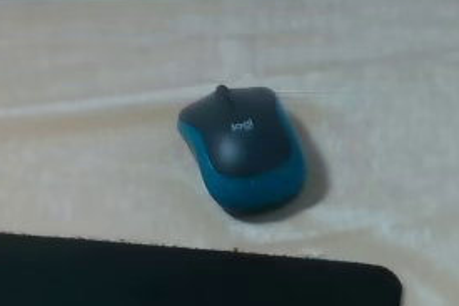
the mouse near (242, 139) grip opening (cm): 5
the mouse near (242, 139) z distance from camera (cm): 51
